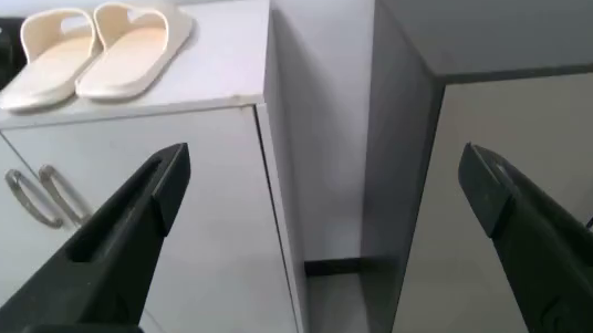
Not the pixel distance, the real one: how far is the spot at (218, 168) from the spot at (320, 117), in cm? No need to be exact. Close to 33 centimeters.
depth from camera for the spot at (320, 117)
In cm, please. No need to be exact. Its depth is about 74 centimeters.
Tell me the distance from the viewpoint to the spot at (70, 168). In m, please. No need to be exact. The spot at (70, 168) sits about 0.46 meters away.
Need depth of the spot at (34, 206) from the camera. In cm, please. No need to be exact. Around 51 centimeters.
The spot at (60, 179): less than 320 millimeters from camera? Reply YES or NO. NO.
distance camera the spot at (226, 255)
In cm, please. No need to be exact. Estimated at 62 centimeters.
